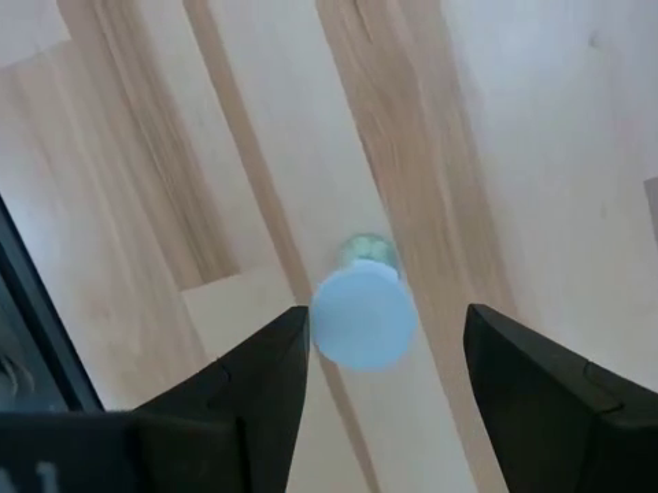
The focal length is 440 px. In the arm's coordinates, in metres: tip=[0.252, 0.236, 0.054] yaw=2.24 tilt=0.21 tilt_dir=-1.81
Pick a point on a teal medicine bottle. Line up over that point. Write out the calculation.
Teal medicine bottle: at (362, 318)
Spot straight below the gripper: (389, 324)
Gap right in the picture ≈ -0.007 m
Gap up in the picture ≈ 0.001 m
Picture right, in the arm's axes = (cos(yaw), sin(yaw)) = (cos(2.24), sin(2.24)) = (-0.620, 0.784)
Picture up, in the arm's axes = (-sin(yaw), cos(yaw)) = (-0.784, -0.620)
Move = gap right × picture right + gap up × picture up = -0.007 × (-0.620, 0.784) + 0.001 × (-0.784, -0.620) = (0.004, -0.006) m
Target = tip + move = (0.252, 0.236) + (0.004, -0.006) = (0.256, 0.230) m
Distance to move = √(0.004² + (-0.006)²) = 0.007 m
Lined up before moving (within 0.02 m)? 0.007 < 0.02, so yes
